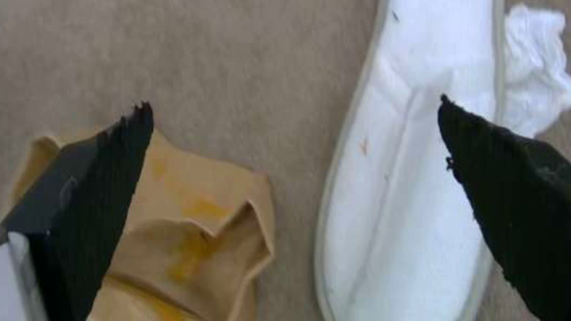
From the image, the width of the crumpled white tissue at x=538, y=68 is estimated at 4 centimeters.
